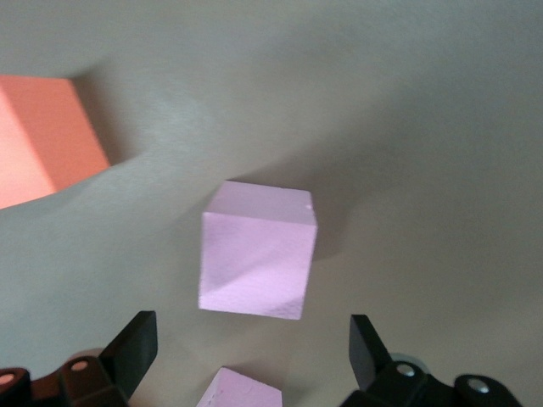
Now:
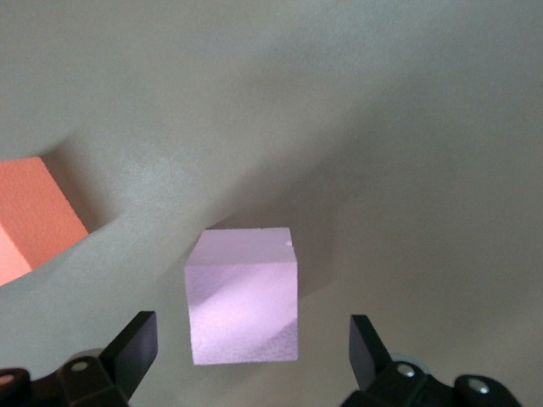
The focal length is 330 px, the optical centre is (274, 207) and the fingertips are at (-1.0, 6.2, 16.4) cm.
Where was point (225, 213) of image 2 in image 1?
[247, 167]
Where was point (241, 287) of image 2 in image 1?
[257, 241]
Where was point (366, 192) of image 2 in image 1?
[394, 168]
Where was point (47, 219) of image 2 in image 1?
[72, 144]
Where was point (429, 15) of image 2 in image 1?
out of view
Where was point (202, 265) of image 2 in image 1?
[221, 214]
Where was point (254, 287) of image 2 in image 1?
[270, 243]
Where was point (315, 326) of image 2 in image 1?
[319, 291]
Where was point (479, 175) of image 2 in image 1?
[514, 169]
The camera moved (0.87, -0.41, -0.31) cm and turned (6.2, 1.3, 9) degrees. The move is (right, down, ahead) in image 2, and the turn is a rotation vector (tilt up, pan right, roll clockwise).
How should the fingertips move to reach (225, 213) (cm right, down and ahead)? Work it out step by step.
Match in image 1: (247, 167)
Lens distortion: small, but there's too little parallax to triangulate reliably
Depth ≈ 22.9 cm
Right of the camera = (x - centre x) × depth / focal length = (225 - 274) × 22.9 / 330 = -3.4 cm
Down from the camera = (y - centre y) × depth / focal length = (213 - 207) × 22.9 / 330 = 0.4 cm
Offset = (right, down, depth) - fingertips = (-3.4, 0.4, 22.9) - (-1.0, 6.2, 16.4) = (-2.4, -5.8, 6.5) cm
Would the fingertips close on that exact spot? no
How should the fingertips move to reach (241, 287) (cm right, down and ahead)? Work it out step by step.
Match in image 1: (257, 241)
Lens distortion: small
With the camera's turn undone = (257, 241) rotated by (-6.2, -1.3, -9) degrees = (258, 280)
Parallax in x = 258 - 241 = 17 px
Pixels from centre = 258 - 274 = -16 px
Depth = (focal length × move right - pixels from centre × move ahead) / parallax = (330 × 0.87 - (-16) × (-0.31)) / 17 = (287.1 - 4.96) / 17 = 282.14 / 17 = 16.6 cm
Right of the camera = (x - centre x) × depth / focal length = (241 - 274) × 16.6 / 330 = -1.7 cm
Down from the camera = (y - centre y) × depth / focal length = (287 - 207) × 16.6 / 330 = 4.0 cm
Offset = (right, down, depth) - fingertips = (-1.7, 4.0, 16.6) - (-1.0, 6.2, 16.4) = (-0.7, -2.2, 0.2) cm
Would the fingertips close on that exact spot? no
